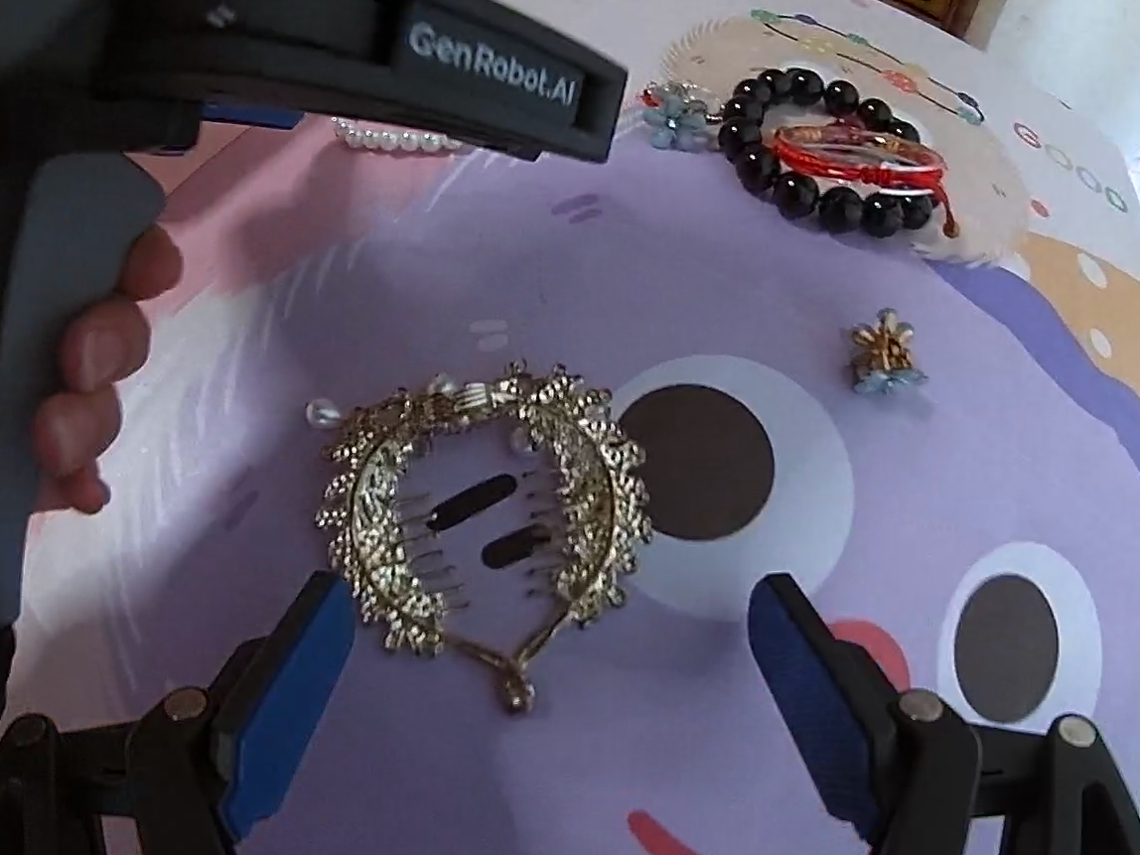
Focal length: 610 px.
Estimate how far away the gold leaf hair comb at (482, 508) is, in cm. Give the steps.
Actual size ≈ 7.2 cm
Opposite edges: (410, 650), (554, 369)
Size in pixels = sqrt((554 - 410)^2 + (650 - 369)^2) = 316 px
Depth = focal length * actual size / size in pixels = 610 * 7.2 / 316 = 13.9 cm
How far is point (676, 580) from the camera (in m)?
0.127
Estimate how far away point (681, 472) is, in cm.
13.9
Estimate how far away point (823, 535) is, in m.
0.131
